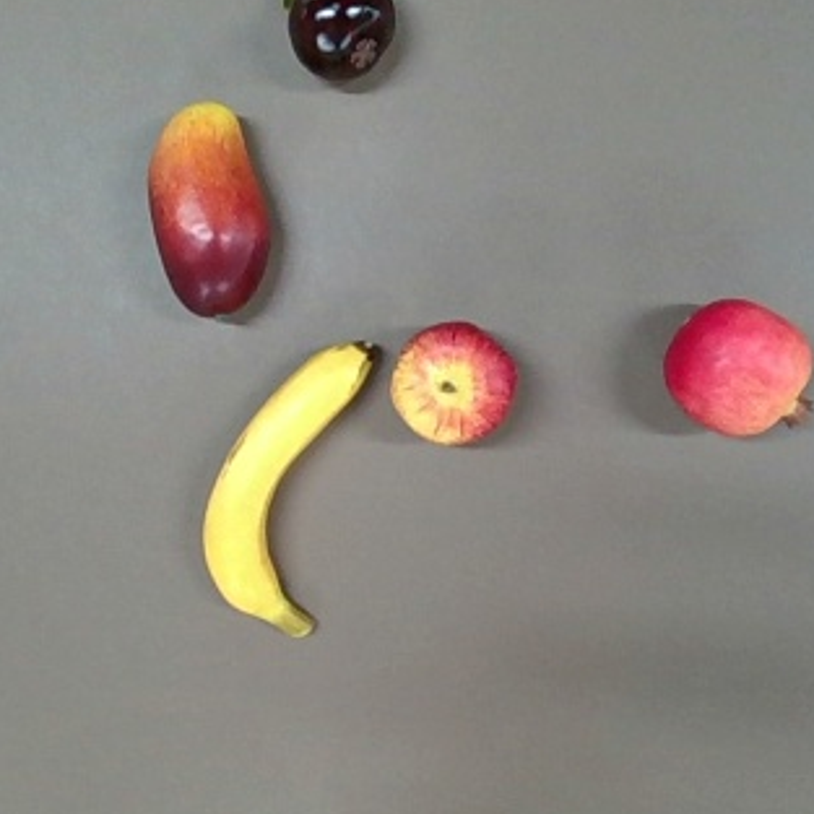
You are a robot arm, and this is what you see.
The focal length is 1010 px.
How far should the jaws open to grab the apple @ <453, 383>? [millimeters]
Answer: Best guess: 69 millimeters.
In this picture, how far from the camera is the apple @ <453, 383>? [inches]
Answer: Its depth is about 22.4 inches.
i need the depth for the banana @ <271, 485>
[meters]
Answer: About 0.623 meters from the camera.
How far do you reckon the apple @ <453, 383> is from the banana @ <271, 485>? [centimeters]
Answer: About 13.3 centimeters, straight-line.
